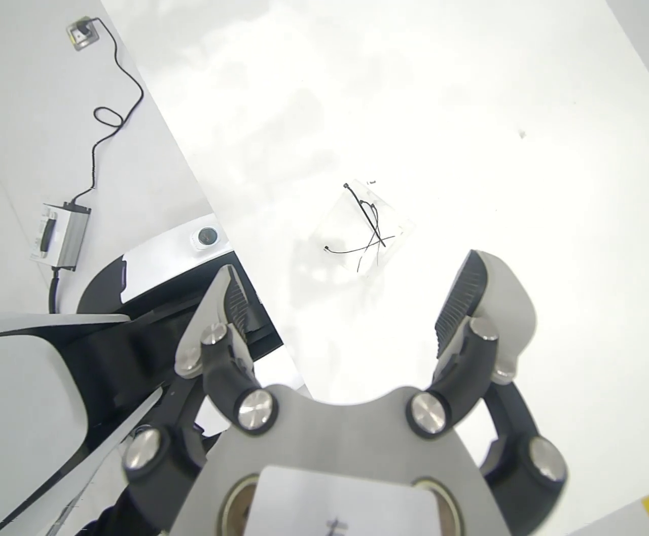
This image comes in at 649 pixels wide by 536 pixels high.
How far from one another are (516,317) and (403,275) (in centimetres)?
22.2

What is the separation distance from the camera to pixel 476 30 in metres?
0.302

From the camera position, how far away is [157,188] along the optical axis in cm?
100.1

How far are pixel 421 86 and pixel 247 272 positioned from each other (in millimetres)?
345

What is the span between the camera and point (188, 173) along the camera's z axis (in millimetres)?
996

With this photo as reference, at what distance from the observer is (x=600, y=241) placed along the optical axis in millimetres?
290

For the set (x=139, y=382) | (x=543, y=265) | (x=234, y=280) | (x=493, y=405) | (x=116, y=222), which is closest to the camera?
(x=493, y=405)

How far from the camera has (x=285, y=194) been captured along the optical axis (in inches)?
12.18

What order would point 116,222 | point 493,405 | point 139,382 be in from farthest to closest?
1. point 116,222
2. point 139,382
3. point 493,405

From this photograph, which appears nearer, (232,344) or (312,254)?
(232,344)

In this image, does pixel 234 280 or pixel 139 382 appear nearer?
pixel 234 280

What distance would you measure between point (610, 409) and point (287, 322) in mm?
431

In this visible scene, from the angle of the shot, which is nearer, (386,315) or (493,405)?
(493,405)

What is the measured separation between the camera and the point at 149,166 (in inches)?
39.52

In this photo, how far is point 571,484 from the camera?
11.34 inches

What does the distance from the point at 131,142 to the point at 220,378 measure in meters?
1.412

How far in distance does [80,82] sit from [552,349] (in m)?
1.890

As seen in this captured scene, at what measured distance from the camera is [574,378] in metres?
0.289

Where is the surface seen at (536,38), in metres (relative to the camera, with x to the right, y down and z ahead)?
(0.255, -0.281, 0.299)

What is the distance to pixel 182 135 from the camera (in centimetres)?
31.4

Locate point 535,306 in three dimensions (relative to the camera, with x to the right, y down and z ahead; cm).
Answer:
(24.9, 7.2, 29.4)

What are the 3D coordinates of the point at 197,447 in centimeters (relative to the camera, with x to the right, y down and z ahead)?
(-4.4, 5.9, 6.8)

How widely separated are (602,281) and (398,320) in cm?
26.4
